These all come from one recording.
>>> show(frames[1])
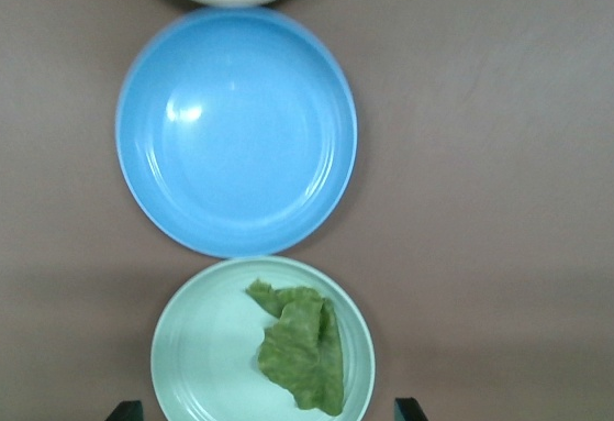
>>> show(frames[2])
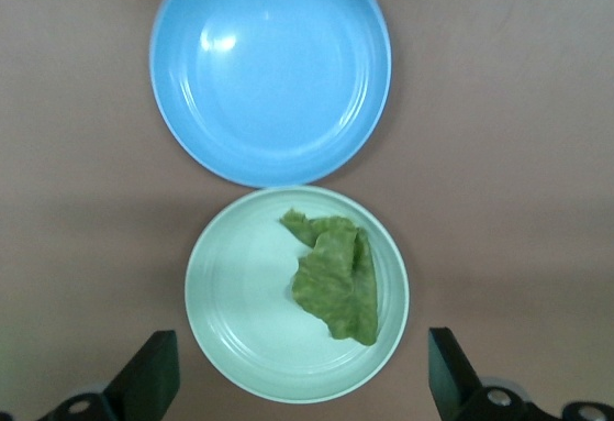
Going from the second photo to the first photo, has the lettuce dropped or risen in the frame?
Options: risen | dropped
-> dropped
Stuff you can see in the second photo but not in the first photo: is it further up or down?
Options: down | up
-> down
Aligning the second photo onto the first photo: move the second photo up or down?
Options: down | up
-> down
